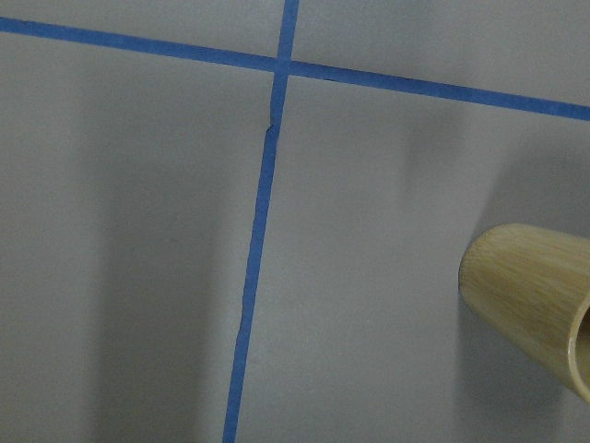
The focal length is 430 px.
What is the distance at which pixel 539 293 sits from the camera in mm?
224

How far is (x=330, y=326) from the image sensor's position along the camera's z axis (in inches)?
13.05

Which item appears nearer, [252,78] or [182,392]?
[252,78]

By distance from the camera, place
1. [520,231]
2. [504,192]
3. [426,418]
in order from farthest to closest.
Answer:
[426,418]
[504,192]
[520,231]

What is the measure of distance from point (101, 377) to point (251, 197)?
185 millimetres

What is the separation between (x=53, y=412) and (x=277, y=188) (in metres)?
0.252

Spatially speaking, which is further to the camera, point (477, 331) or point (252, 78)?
point (477, 331)

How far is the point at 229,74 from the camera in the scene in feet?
1.012

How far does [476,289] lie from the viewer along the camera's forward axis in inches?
11.67

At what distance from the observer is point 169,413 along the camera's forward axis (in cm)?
33.9

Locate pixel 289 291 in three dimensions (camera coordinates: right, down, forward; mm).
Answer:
(-5, 55, 328)

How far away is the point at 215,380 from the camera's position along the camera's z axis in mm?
336

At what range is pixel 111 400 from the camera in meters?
0.338

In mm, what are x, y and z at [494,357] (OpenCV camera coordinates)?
(156, 108, 334)

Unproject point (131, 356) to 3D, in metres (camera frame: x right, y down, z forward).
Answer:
(-0.129, 0.107, 0.334)

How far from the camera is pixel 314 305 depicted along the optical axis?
330mm

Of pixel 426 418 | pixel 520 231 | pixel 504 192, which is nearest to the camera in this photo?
pixel 520 231

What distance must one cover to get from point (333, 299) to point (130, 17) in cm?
25.4

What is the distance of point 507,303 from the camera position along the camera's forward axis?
0.826ft

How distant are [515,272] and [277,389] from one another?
0.197 m

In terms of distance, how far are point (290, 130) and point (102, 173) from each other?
0.144 metres

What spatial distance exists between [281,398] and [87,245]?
192 mm
